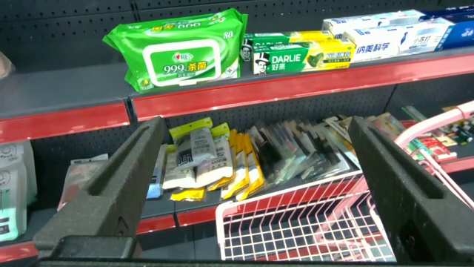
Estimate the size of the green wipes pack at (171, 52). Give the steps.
True span ≈ 18.2 cm
Edge pixels: (125, 59), (241, 43)
Span in pixels = √((241 − 125)² + (59 − 43)²) = 117 px
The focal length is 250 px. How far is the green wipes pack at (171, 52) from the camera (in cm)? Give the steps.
Distance = focal length × true span ÷ span in pixels = 250 × 18.2 ÷ 117 = 38.9 cm
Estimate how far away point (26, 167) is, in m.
0.75
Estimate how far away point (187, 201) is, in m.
0.75
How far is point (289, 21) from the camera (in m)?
0.66
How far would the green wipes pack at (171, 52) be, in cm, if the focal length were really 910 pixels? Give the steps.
Distance = focal length × true span ÷ span in pixels = 910 × 18.2 ÷ 117 = 141.6 cm
